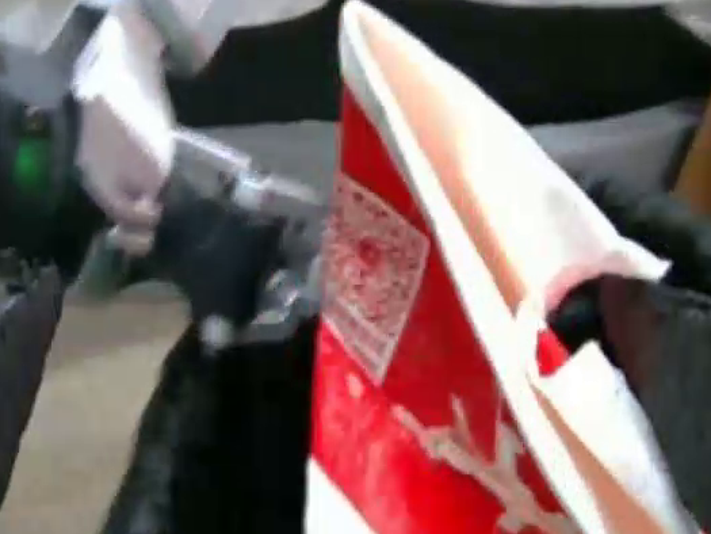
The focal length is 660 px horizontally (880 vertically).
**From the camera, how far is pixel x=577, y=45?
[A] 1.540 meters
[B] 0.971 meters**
B

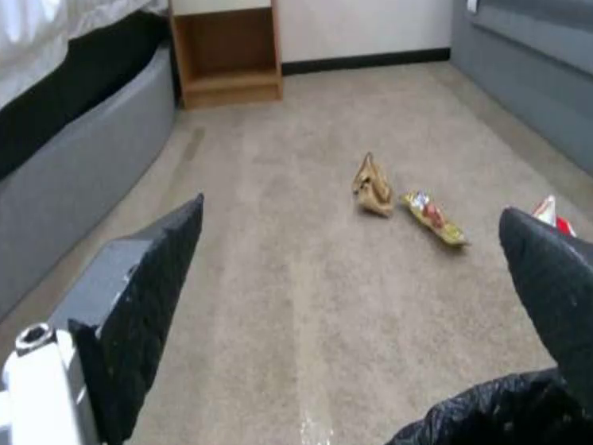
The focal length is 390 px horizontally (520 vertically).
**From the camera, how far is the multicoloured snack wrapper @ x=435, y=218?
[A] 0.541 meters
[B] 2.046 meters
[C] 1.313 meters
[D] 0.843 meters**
D

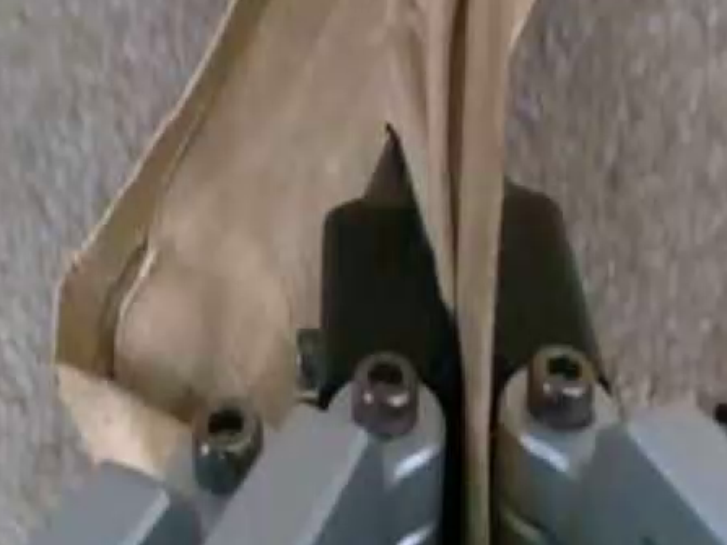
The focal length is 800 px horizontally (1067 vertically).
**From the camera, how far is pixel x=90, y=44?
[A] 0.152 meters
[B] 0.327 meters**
A

